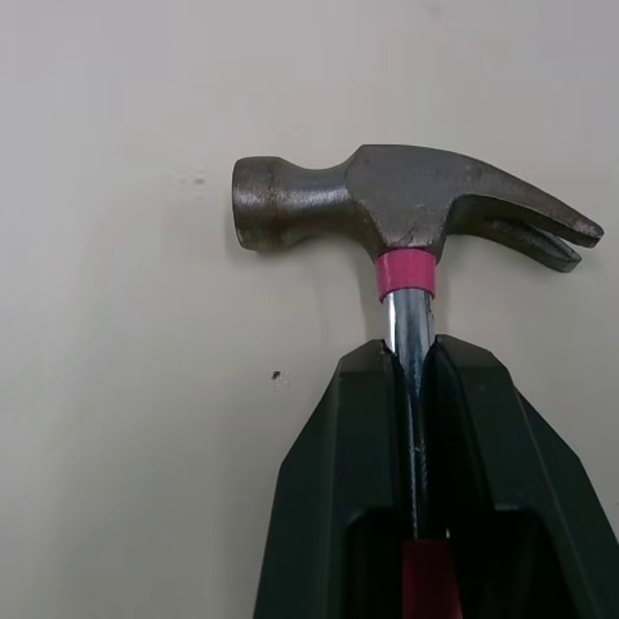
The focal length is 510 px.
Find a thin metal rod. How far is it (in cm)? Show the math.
Position in the image: (406, 308)
Opposite edges: (406, 289), (425, 533)
Apparent size = √((425 − 406)² + (533 − 289)²) = 245 px
Physical size ≈ 4.3 cm
Depth = focal length × physical size ÷ apparent size = 510 × 4.3 ÷ 245 = 9.0 cm
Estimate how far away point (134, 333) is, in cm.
11.1
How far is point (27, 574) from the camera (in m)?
0.092
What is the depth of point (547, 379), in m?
0.105
